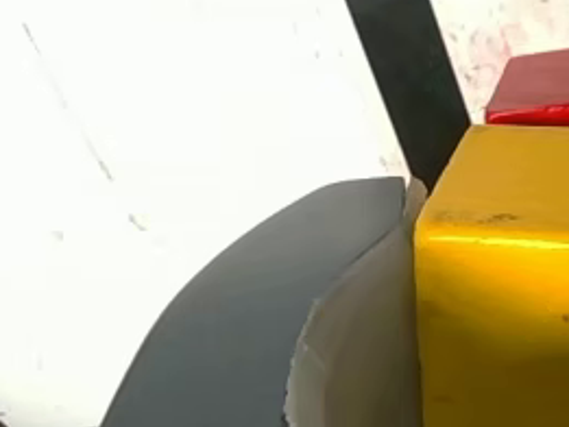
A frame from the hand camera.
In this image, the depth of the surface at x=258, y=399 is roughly 8cm.
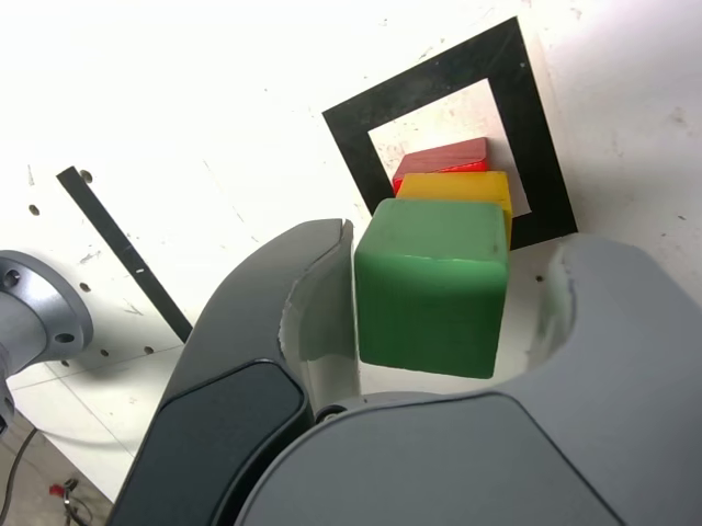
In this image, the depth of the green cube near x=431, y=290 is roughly 11cm.
